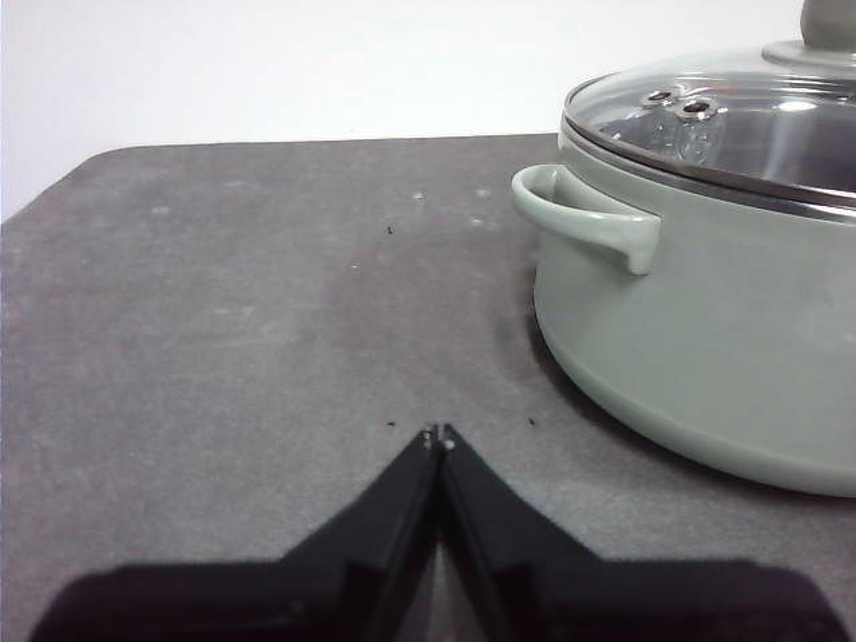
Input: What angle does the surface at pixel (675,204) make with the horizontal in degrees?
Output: 72
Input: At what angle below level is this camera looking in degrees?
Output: 32
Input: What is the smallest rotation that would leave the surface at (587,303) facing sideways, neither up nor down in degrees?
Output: 4
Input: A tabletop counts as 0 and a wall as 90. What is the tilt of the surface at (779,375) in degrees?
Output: 88
